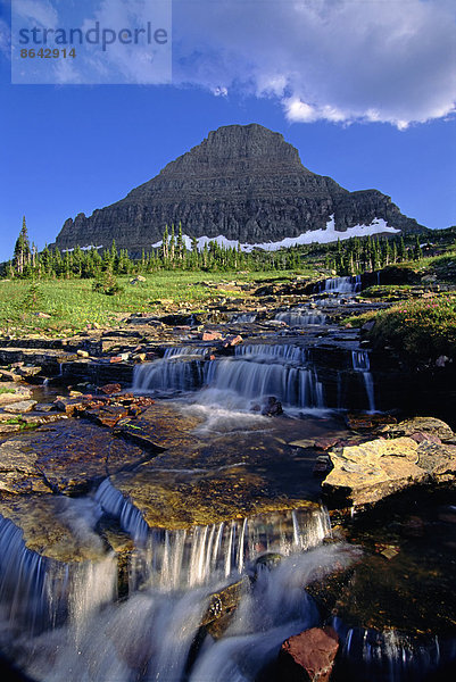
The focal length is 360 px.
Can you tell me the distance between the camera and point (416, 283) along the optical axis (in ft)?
140

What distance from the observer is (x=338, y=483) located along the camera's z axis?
5.46 metres

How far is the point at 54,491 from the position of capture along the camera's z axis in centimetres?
627

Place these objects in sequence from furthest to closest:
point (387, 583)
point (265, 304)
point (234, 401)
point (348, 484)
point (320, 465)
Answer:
point (265, 304) → point (234, 401) → point (320, 465) → point (348, 484) → point (387, 583)

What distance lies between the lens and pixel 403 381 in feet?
34.3

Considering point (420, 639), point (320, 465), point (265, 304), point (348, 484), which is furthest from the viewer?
point (265, 304)

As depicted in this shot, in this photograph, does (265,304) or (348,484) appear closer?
(348,484)

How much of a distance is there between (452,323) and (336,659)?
31.0 feet

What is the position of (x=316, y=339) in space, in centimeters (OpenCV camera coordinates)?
(418, -8, 1675)

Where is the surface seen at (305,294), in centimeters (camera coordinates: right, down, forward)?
(1006, -599, 4625)

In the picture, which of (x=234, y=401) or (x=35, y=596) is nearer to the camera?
(x=35, y=596)

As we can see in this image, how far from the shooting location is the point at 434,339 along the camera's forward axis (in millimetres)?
10359

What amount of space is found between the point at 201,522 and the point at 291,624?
1.61 metres

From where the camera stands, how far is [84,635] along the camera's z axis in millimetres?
4461

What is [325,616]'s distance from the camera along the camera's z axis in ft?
13.2

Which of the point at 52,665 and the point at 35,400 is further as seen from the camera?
the point at 35,400

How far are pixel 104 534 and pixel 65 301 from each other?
33.6 metres

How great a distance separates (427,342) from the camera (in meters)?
10.6

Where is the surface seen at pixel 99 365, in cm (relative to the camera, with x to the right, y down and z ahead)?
(-544, 104, 1505)

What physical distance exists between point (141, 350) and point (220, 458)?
10880 millimetres

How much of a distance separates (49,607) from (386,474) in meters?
5.22

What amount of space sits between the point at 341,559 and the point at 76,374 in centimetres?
1326

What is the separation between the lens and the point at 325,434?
28.1 ft
